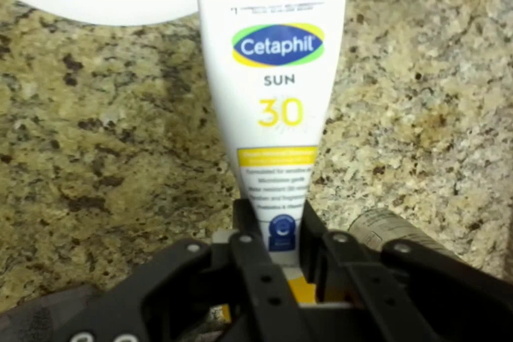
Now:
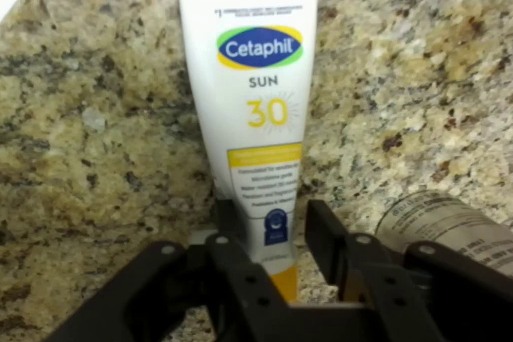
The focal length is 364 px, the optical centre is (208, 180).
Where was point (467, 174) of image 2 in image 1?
[412, 208]
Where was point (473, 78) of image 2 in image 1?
[432, 149]
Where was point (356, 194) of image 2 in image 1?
[348, 196]
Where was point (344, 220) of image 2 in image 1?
[335, 210]
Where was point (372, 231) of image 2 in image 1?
[349, 227]
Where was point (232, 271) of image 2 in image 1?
on the gripper
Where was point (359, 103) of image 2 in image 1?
[369, 139]
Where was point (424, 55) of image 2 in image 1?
[412, 125]
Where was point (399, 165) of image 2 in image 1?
[378, 186]
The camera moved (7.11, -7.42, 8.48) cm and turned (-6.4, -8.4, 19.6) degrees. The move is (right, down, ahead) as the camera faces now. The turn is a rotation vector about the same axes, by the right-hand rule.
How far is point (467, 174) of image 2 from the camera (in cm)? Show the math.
In image 1: (412, 208)
Lens distortion: small
With the camera's turn undone = (412, 208) rotated by (6.4, 8.4, -19.6) degrees = (480, 81)
Parallax in y = 81 - 174 = -93 px
Pixels from centre = 81 - 180 = -99 px
Depth = (focal length * move down - pixels from centre * move ahead) / parallax = (364 * (-7.42) - (-99) * 8.48) / (-93) = (-2700.88 - (-839.52)) / (-93) = -1861.36 / (-93) = 20.0 cm
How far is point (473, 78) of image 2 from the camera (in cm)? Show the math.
In image 1: (432, 149)
Lens distortion: small
With the camera's turn undone = (432, 149) rotated by (6.4, 8.4, -19.6) degrees = (486, 8)
Parallax in y = 8 - 78 = -70 px
Pixels from centre = 8 - 180 = -172 px
Depth = (focal length * move down - pixels from centre * move ahead) / parallax = (364 * (-7.42) - (-172) * 8.48) / (-70) = (-2700.88 - (-1458.56)) / (-70) = -1242.32 / (-70) = 17.7 cm
